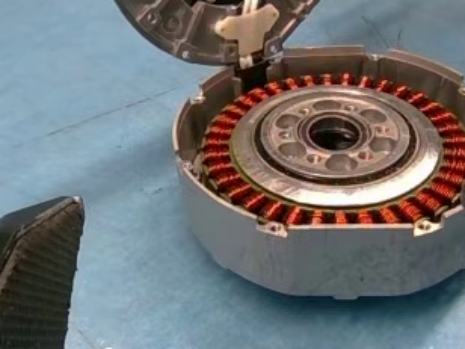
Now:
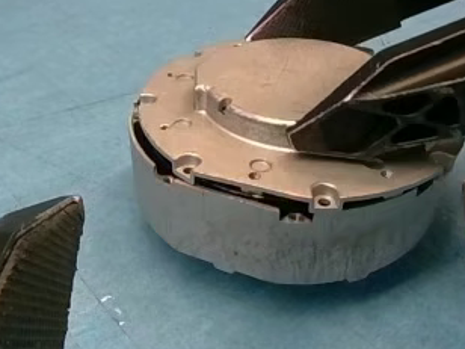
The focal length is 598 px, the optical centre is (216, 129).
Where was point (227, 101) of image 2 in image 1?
moved
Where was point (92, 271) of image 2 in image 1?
[89, 319]
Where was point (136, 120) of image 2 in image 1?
moved
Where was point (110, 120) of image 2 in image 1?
[96, 142]
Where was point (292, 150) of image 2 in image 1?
moved
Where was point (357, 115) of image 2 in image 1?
moved
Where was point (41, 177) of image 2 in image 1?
hidden
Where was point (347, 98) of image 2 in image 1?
moved
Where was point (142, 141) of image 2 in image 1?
moved
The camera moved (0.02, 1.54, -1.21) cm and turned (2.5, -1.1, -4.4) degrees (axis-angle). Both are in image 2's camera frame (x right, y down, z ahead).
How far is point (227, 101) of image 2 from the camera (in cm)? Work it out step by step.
Same point in image 1: it moved, so can't triangulate
Depth by eye ≈ 16.4 cm
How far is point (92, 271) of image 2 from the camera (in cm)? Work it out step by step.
Same point in image 1: (89, 319)
Lens distortion: small
With the camera's turn undone = (89, 319) rotated by (-2.5, 1.1, 4.4) degrees = (84, 337)
Parallax in y = 337 - 271 = 66 px
Pixels from centre = 337 - 129 = 208 px
Depth = (focal length * move down - pixels from centre * move ahead) / parallax = (598 * 1.54 - 208 * (-1.21)) / 66 = (920.92 - (-251.68)) / 66 = 1172.6 / 66 = 17.8 cm
